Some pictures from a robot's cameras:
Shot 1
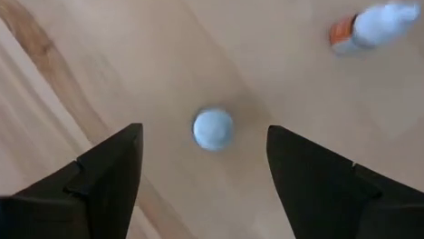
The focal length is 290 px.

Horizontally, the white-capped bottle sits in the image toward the right.
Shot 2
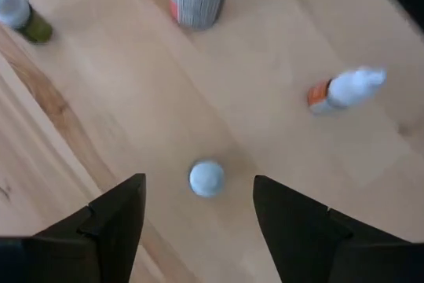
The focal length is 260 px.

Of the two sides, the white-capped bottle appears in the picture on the right.
